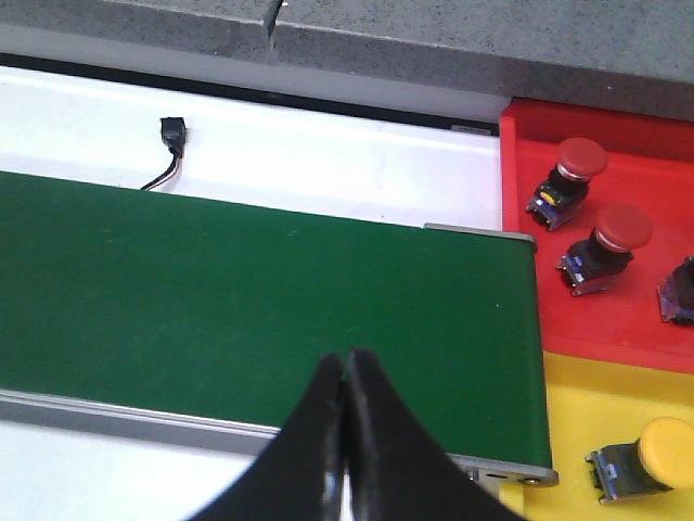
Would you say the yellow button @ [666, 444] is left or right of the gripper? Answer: right
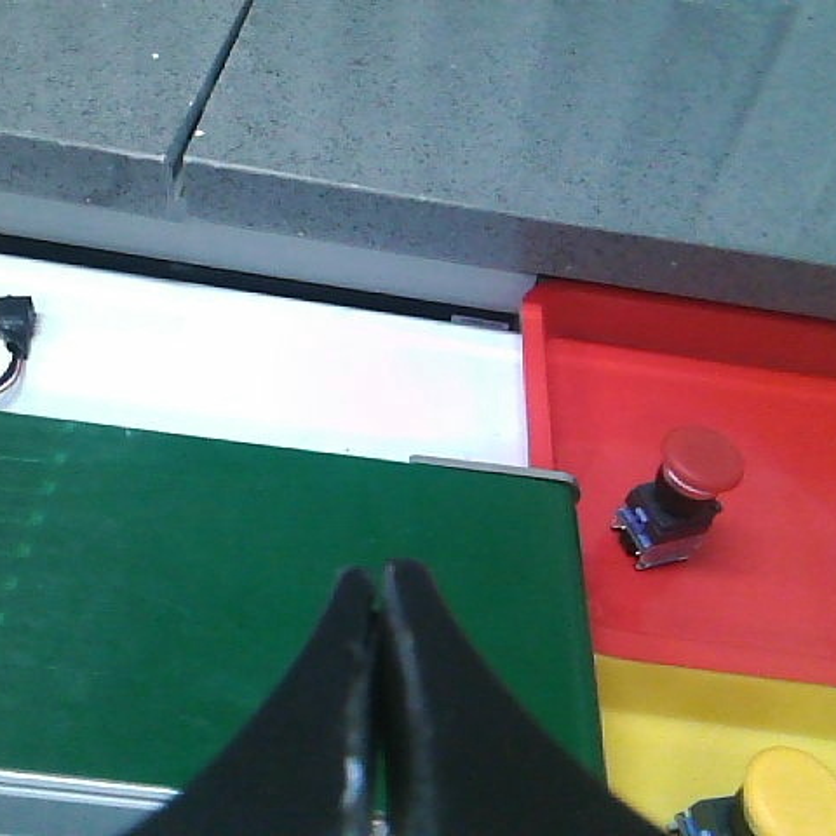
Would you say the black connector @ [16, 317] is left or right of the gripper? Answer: left
